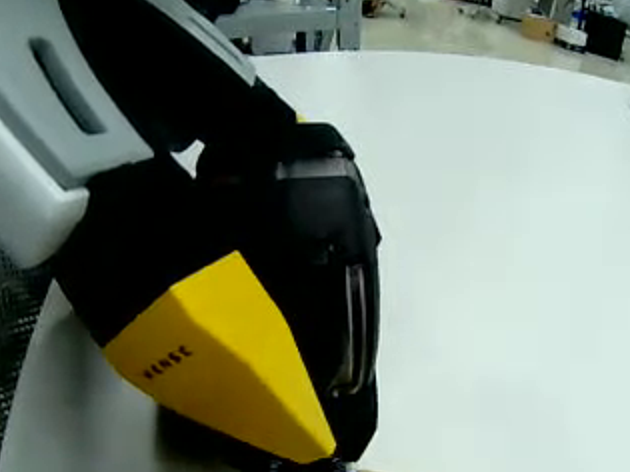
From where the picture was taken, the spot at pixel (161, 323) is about 6.9 cm away.
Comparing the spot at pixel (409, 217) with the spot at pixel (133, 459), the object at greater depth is the spot at pixel (409, 217).
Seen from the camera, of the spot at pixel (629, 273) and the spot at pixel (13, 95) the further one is the spot at pixel (629, 273).
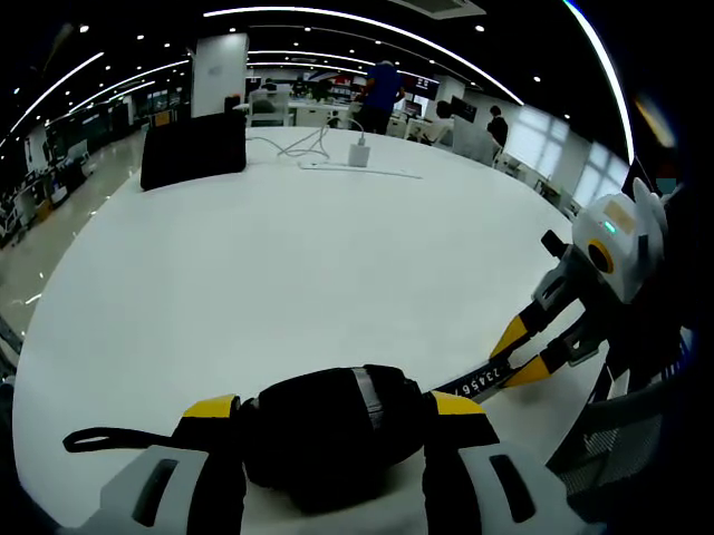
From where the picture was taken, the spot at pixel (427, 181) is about 49.2 cm away.
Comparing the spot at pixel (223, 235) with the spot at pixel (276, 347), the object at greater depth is the spot at pixel (223, 235).
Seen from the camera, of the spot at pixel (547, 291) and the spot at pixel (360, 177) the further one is the spot at pixel (360, 177).
